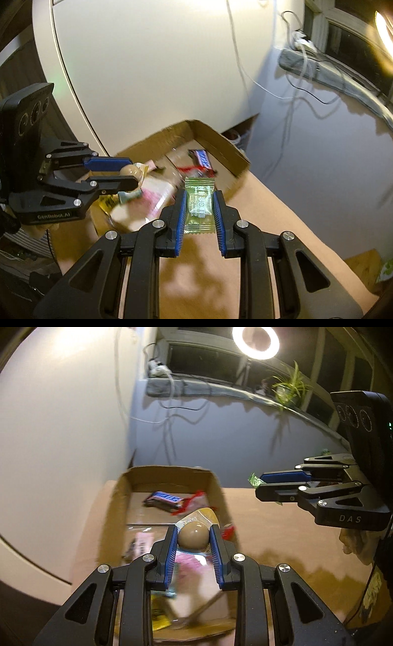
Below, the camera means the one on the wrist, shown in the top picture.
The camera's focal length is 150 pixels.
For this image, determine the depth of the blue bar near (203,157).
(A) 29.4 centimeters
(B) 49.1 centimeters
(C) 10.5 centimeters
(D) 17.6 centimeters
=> (A) 29.4 centimeters
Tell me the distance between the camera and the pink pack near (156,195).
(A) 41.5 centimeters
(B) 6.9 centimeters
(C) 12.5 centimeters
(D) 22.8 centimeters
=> (D) 22.8 centimeters
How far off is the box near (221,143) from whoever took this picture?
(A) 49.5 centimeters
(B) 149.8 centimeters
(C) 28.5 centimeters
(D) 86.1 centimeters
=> (C) 28.5 centimeters
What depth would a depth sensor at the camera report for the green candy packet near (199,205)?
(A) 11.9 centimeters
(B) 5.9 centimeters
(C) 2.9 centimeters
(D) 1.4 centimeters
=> (A) 11.9 centimeters
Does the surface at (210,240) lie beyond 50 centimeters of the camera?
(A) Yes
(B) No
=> (B) No
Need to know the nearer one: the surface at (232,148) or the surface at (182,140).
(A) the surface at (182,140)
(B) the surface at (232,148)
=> (B) the surface at (232,148)
